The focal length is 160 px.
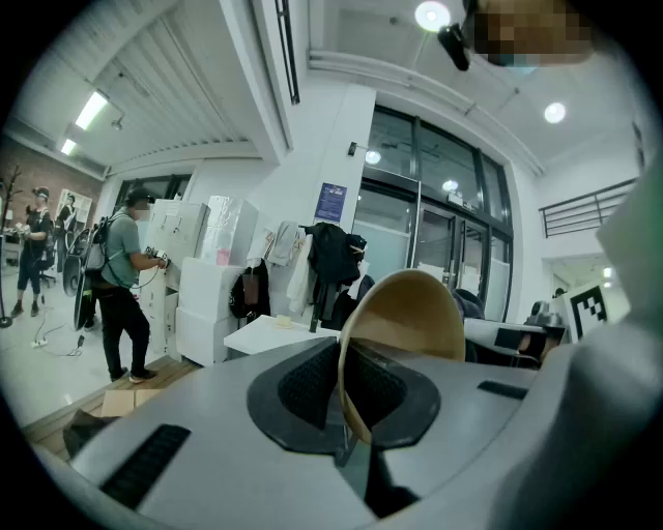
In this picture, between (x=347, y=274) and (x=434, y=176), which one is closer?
(x=347, y=274)

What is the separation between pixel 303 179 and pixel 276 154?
435 mm

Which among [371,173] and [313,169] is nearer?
[313,169]

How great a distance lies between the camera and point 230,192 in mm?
1645

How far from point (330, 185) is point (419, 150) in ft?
6.467

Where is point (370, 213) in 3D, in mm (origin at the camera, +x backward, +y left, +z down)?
(-2198, -514, -710)

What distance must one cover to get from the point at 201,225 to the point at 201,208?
166 mm

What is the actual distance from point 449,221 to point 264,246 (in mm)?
2742

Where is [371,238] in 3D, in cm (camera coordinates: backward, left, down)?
(-210.7, -49.9, -32.5)

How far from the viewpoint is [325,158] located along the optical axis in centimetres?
174.8

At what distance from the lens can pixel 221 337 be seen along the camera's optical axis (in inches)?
47.06

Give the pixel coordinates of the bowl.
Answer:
(411, 319)

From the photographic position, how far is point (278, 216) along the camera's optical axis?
1.668 metres

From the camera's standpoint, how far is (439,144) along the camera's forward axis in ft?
7.778

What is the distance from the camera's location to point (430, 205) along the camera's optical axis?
84.90 inches

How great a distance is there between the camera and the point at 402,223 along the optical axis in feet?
7.323

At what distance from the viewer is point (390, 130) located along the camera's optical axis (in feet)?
7.638
